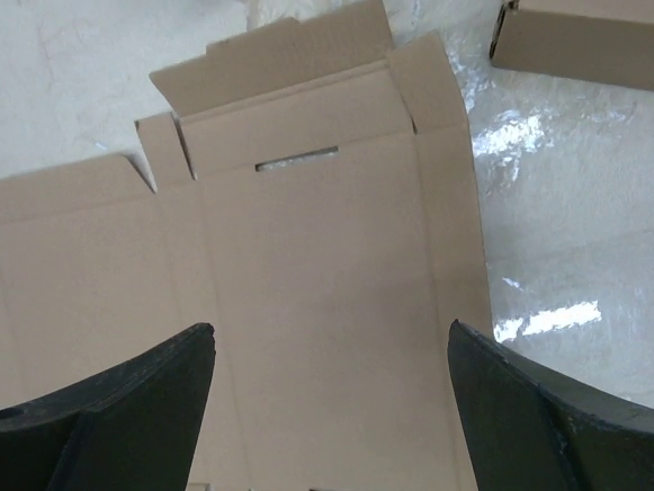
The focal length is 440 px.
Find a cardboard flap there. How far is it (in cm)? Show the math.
Position in the image: (287, 53)
Edge pixels: (158, 90), (387, 23)
Size in the image = sqrt((387 - 158)^2 + (90 - 23)^2) = 239 px
Physical size ≈ 12.5 cm
Depth = focal length * physical size / size in the image = 440 * 12.5 / 239 = 23.0 cm
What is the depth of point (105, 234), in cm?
28.5
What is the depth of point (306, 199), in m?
0.248
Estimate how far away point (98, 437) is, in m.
0.074
